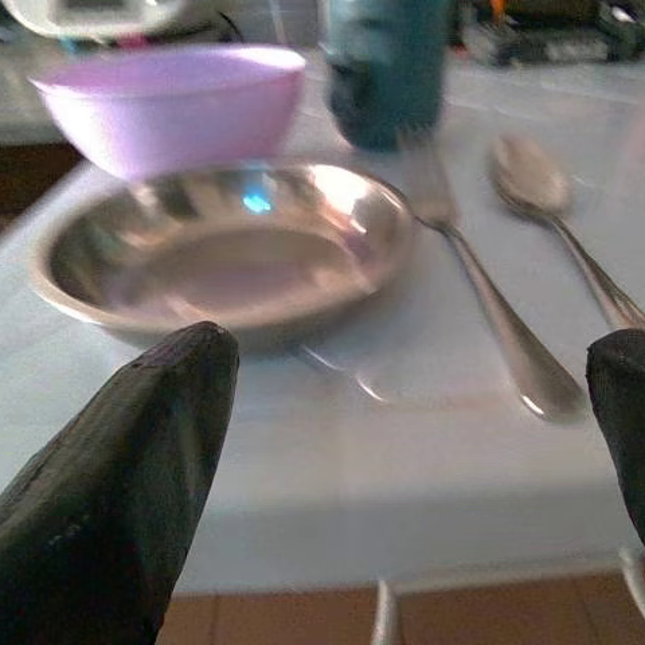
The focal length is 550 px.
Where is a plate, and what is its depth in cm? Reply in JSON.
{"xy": [223, 247], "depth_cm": 24.9}
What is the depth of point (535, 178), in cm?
29.0
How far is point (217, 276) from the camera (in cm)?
23.1
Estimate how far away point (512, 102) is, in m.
0.475
